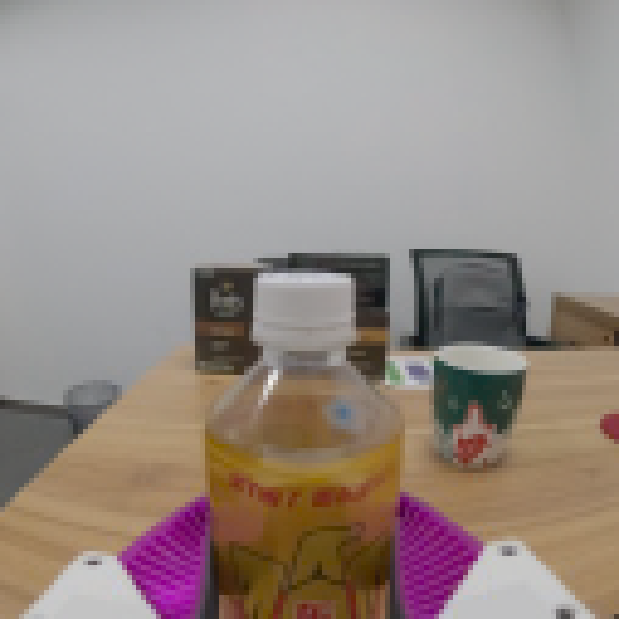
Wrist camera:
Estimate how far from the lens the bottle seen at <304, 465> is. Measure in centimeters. 9 cm
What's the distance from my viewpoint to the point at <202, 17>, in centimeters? 147 cm
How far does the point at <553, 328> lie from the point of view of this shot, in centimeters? 146 cm
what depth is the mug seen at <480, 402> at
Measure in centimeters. 32 cm
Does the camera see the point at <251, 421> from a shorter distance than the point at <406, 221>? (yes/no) Yes
